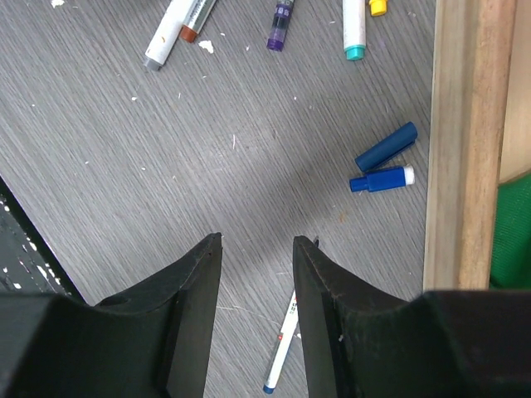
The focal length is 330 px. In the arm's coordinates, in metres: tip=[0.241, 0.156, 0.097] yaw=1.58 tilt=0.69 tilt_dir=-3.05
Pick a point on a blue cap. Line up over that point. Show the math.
Blue cap: at (402, 138)
Where the gripper would land: (266, 205)
Offset right in the image ≈ 0.087 m
Offset up in the image ≈ 0.047 m
Image right, in the arm's axes = (cos(yaw), sin(yaw)) = (cos(1.58), sin(1.58)) = (-0.009, 1.000)
Image up, in the arm's axes = (-sin(yaw), cos(yaw)) = (-1.000, -0.009)
Move = offset right × image right + offset up × image up = 0.087 × (-0.009, 1.000) + 0.047 × (-1.000, -0.009) = (-0.048, 0.087) m
Target = tip + move = (0.241, 0.156) + (-0.048, 0.087) = (0.193, 0.243) m
Distance to move = √((-0.048)² + 0.087²) = 0.099 m
Lined up before the move (within 0.02 m)? 0.099 ≥ 0.02, so no
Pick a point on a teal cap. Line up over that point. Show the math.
Teal cap: at (354, 53)
Where the gripper would land: (266, 205)
Offset right in the image ≈ 0.055 m
Offset up in the image ≈ 0.098 m
Image right, in the arm's axes = (cos(yaw), sin(yaw)) = (cos(1.58), sin(1.58)) = (-0.009, 1.000)
Image up, in the arm's axes = (-sin(yaw), cos(yaw)) = (-1.000, -0.009)
Move = offset right × image right + offset up × image up = 0.055 × (-0.009, 1.000) + 0.098 × (-1.000, -0.009) = (-0.098, 0.054) m
Target = tip + move = (0.241, 0.156) + (-0.098, 0.054) = (0.143, 0.210) m
Distance to move = √((-0.098)² + 0.054²) = 0.112 m
Lined up before the move (within 0.02 m)? 0.112 ≥ 0.02, so no
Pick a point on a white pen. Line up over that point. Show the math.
White pen: at (290, 322)
Where the gripper would land: (266, 205)
Offset right in the image ≈ 0.018 m
Offset up in the image ≈ -0.090 m
Image right, in the arm's axes = (cos(yaw), sin(yaw)) = (cos(1.58), sin(1.58)) = (-0.009, 1.000)
Image up, in the arm's axes = (-sin(yaw), cos(yaw)) = (-1.000, -0.009)
Move = offset right × image right + offset up × image up = 0.018 × (-0.009, 1.000) + (-0.090) × (-1.000, -0.009) = (0.090, 0.019) m
Target = tip + move = (0.241, 0.156) + (0.090, 0.019) = (0.331, 0.175) m
Distance to move = √(0.090² + 0.019²) = 0.092 m
Lined up before the move (within 0.02 m)? 0.092 ≥ 0.02, so no
